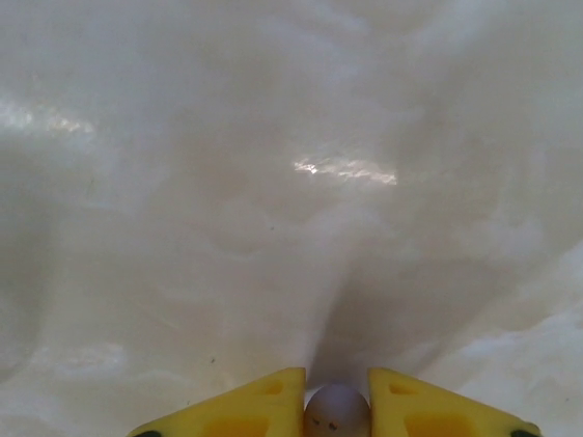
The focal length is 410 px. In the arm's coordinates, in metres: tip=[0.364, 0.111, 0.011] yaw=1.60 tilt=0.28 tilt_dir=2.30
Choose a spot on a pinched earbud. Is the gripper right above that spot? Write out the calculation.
Pinched earbud: at (337, 429)
Spot straight below the gripper: (334, 389)
Error right in the picture: about -0.002 m
Error up in the picture: about -0.002 m
Picture right, in the arm's axes = (cos(yaw), sin(yaw)) = (cos(1.60), sin(1.60)) = (-0.029, 1.000)
Picture up, in the arm's axes = (-sin(yaw), cos(yaw)) = (-1.000, -0.029)
Move = error right * picture right + error up * picture up = -0.002 * (-0.029, 1.000) + (-0.002) * (-1.000, -0.029) = (0.002, -0.002) m
Goal = tip + move = (0.364, 0.111) + (0.002, -0.002) = (0.366, 0.109) m
Length of the move = sqrt(0.002^2 + (-0.002)^2) = 0.003 m
Lined up (within 0.02 m)? 0.003 < 0.02, so yes
